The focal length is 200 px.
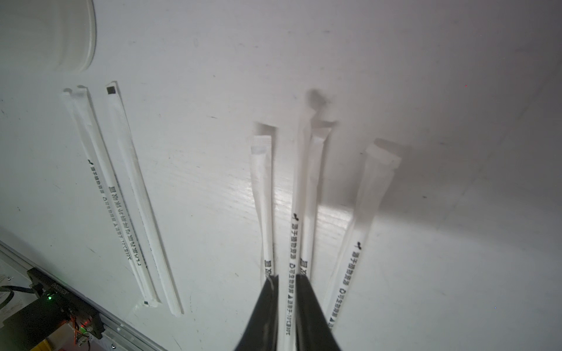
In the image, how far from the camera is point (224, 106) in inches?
4.83

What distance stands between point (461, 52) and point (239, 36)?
0.101 metres

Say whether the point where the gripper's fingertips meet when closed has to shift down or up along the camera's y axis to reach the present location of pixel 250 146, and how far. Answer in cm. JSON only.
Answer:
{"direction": "up", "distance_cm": 6.7}

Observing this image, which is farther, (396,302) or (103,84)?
(103,84)

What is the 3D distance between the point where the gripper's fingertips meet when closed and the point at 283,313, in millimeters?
92

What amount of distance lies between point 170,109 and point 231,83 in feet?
0.179

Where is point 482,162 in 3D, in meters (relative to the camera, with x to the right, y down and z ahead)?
(0.088, -0.005, 0.087)

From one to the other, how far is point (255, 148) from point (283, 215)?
4.6cm

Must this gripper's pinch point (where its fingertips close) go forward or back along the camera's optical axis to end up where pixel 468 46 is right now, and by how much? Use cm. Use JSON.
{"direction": "back", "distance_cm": 1.8}

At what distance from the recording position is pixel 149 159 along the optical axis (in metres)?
0.166

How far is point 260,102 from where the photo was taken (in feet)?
0.373

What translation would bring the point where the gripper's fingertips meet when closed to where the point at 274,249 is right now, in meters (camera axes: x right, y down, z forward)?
(-0.007, 0.002, 0.053)

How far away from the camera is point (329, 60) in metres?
0.095

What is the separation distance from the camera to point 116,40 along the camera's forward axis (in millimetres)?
137

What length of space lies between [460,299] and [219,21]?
196 millimetres

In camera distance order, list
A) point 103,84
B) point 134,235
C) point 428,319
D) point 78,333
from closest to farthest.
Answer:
point 428,319, point 103,84, point 134,235, point 78,333

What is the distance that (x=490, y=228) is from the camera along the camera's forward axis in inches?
3.71

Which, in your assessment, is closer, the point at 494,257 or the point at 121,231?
the point at 494,257

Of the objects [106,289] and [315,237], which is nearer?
[315,237]

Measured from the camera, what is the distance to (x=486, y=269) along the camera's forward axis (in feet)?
0.330

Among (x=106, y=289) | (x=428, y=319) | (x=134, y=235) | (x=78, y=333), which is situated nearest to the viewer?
(x=428, y=319)

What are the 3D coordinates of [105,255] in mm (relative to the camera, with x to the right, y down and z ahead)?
(-235, 100, 260)

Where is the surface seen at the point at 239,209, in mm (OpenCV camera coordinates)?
(-32, 25, 147)

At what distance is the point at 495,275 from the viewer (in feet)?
0.328

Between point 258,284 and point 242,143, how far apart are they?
0.375 ft

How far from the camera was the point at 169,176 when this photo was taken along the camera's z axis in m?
0.163

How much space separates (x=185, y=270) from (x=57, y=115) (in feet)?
0.627
